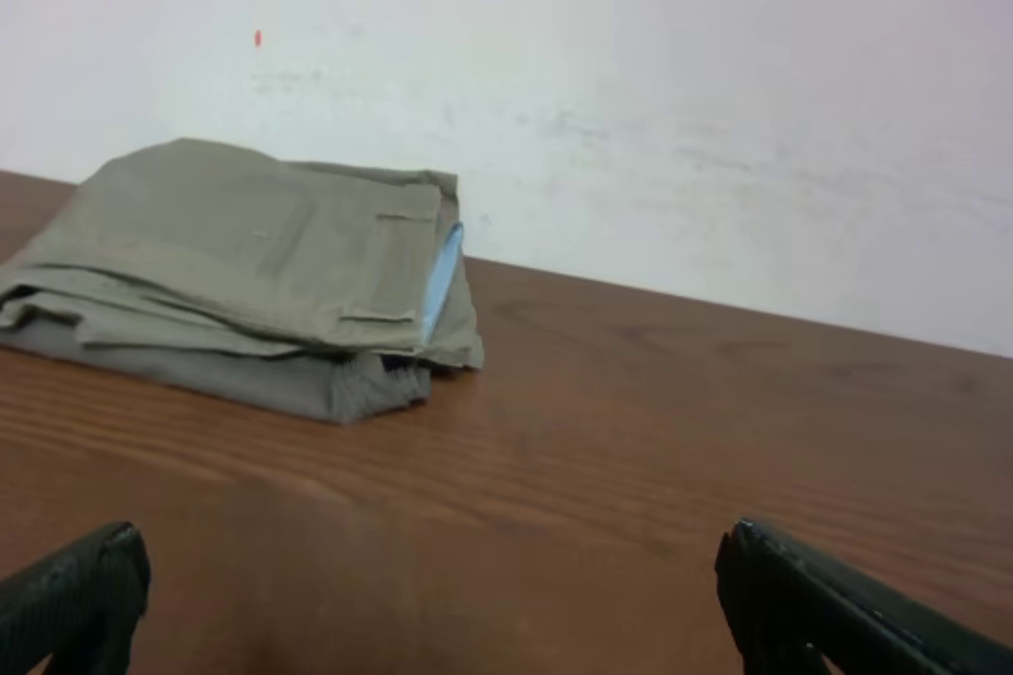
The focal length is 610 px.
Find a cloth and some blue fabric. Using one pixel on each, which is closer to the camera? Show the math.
Cloth: at (342, 390), depth ≈ 37.1 cm
Blue fabric: at (451, 254), depth ≈ 49.3 cm
Comparison: 37.1 < 49.3
Answer: cloth
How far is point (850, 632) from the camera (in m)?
0.07
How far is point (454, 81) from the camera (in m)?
0.54
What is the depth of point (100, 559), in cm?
8.3
